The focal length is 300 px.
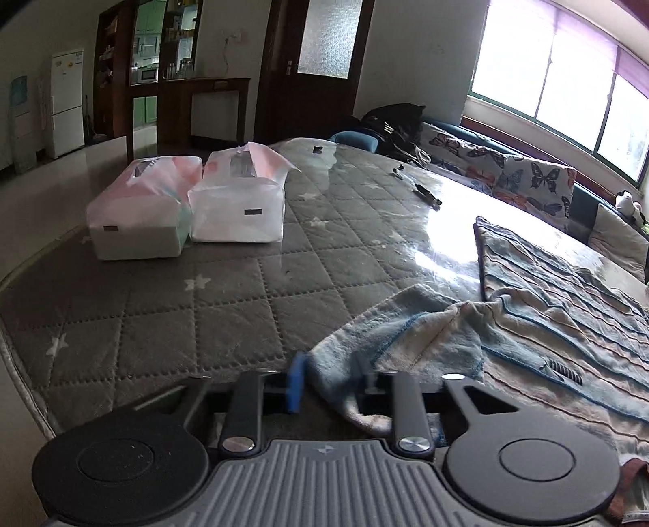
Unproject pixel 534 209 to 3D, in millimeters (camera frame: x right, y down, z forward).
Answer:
(1327, -482, 1553)

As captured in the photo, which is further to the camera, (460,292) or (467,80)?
(467,80)

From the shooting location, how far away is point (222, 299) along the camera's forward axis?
0.208 metres

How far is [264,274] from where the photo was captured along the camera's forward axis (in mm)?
237

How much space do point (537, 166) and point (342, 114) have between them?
4.921 ft

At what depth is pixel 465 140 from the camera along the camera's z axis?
5.510ft

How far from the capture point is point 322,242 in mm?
286

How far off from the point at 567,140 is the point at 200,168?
10.026 ft

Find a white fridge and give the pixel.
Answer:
[67, 101]

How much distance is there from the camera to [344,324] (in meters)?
0.208

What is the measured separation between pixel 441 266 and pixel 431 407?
225 millimetres

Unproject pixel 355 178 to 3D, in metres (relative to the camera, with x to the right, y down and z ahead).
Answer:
(0.044, -0.167, 0.456)

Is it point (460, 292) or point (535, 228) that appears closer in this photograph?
point (460, 292)

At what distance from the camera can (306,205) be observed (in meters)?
0.348

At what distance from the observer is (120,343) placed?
0.523ft

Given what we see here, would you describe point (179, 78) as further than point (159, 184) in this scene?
Yes

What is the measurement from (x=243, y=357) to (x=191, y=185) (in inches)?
6.51

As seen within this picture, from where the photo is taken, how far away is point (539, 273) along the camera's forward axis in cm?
32.9
